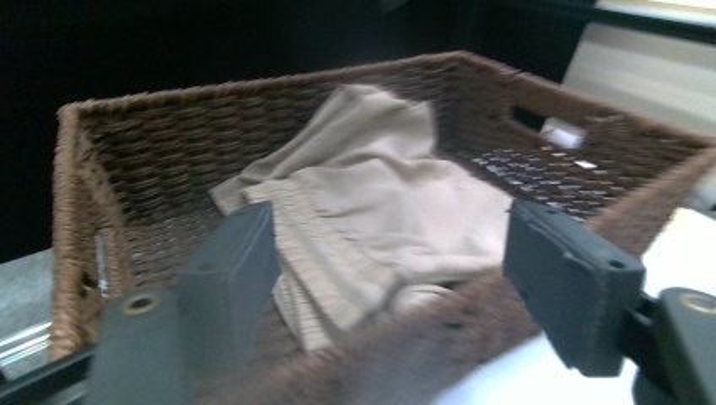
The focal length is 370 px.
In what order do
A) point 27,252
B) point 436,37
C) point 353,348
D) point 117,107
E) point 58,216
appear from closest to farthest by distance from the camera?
point 353,348
point 58,216
point 117,107
point 27,252
point 436,37

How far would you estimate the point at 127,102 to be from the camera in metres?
0.280

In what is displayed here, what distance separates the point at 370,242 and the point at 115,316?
0.737ft

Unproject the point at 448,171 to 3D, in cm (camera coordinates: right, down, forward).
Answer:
(9.2, -3.1, 37.3)

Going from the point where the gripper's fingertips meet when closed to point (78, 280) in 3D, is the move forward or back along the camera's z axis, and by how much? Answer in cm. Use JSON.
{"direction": "forward", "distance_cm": 3.6}

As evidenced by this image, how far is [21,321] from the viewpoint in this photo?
104.6 centimetres

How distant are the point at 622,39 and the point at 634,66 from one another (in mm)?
98

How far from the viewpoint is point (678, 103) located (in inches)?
44.99

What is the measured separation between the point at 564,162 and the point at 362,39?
99.9 cm

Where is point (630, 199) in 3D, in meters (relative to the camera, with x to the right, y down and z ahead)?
(0.150, -0.001, 0.200)

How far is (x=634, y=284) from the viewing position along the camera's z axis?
6.7 cm

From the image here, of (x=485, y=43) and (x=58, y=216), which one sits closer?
(x=58, y=216)

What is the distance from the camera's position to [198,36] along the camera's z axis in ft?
3.101

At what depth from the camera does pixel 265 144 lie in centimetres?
35.1

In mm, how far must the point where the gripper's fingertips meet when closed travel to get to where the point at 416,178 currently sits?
242

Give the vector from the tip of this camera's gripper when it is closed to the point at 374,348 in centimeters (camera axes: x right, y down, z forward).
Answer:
(-0.3, 4.8, 2.3)

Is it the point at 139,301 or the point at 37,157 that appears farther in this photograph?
the point at 37,157

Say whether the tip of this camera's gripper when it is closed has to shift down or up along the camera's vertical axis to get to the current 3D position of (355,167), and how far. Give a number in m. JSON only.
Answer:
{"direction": "up", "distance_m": 0.038}

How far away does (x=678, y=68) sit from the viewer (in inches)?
43.86

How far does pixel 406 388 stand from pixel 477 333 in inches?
1.79

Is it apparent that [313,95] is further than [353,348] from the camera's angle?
Yes

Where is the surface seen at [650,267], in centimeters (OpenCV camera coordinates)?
(25.7, 5.8, 31.9)

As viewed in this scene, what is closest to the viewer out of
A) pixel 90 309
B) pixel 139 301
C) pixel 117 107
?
pixel 139 301

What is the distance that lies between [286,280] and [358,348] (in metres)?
0.141

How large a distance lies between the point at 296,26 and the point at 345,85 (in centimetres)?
82.3

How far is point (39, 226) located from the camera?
1.065 m

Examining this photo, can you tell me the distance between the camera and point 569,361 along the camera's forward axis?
7.6cm
